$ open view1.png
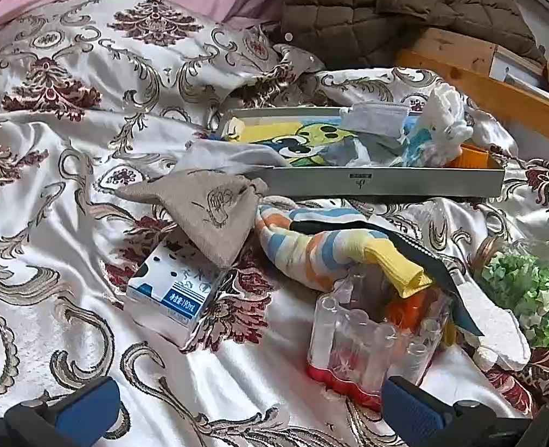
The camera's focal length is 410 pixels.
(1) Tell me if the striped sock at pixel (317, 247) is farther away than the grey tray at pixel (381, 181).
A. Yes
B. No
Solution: B
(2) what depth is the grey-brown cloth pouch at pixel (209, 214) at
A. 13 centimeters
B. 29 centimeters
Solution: B
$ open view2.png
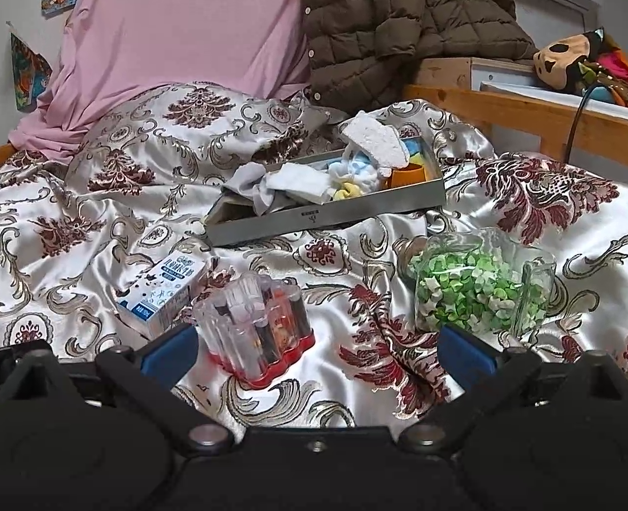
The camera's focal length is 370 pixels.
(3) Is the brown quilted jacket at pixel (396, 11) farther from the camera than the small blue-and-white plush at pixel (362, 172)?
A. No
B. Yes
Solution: B
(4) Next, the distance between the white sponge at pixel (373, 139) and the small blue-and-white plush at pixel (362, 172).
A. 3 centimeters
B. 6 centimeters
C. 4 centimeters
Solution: B
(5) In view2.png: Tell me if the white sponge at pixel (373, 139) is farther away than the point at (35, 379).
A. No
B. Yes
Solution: B
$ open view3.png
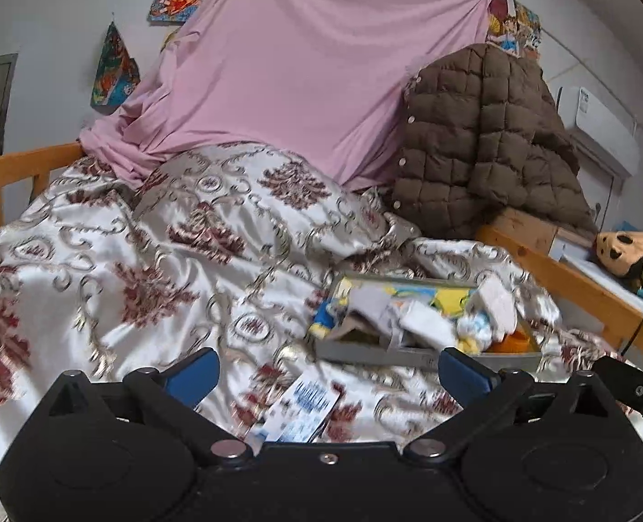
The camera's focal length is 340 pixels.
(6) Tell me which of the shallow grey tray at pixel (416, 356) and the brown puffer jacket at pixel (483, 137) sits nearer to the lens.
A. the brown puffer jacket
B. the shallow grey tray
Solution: B
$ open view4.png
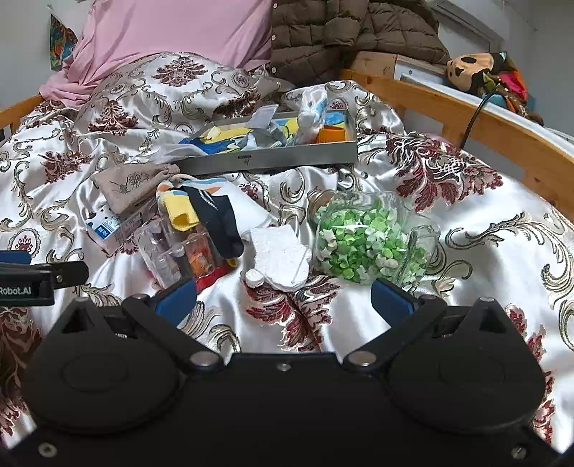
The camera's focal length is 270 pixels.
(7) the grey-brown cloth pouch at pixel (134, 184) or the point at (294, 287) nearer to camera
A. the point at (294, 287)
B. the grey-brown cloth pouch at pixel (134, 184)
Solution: A
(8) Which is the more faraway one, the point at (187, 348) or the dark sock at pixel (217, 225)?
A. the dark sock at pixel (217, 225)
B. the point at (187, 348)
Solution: A
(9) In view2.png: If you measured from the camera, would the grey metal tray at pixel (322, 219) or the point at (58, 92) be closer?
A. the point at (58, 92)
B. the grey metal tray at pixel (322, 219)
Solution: B
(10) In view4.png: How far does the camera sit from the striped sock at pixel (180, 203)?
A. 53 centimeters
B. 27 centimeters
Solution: B
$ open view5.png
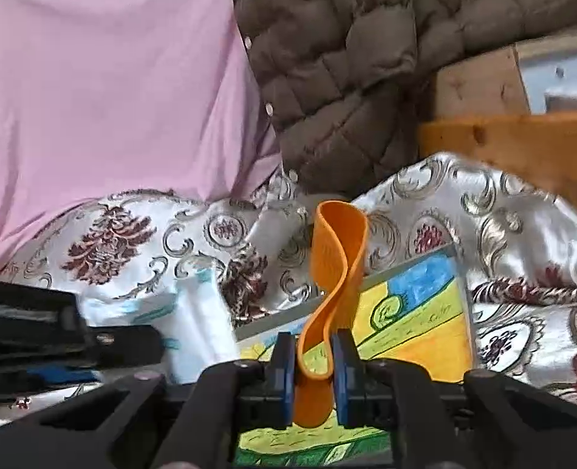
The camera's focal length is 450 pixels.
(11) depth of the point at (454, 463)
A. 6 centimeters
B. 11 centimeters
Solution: A
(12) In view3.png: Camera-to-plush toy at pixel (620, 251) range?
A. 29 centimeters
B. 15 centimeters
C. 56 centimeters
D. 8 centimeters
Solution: C
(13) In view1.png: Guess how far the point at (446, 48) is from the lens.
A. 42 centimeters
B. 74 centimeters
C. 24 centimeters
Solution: B
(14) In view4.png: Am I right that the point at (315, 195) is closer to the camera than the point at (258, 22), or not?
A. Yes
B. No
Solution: A
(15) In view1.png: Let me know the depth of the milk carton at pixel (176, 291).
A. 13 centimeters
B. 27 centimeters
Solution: B
